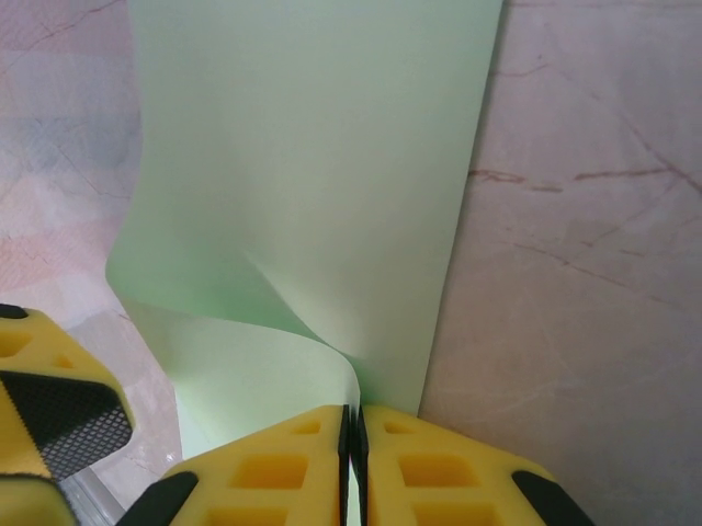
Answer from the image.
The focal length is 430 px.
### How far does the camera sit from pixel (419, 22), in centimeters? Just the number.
6.2

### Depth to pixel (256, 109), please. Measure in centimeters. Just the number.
8.8

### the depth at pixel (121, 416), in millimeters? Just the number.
90

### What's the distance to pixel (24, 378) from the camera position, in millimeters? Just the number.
83

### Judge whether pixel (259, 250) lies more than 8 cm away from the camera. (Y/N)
Y.

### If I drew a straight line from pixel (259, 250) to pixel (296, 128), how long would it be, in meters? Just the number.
0.031

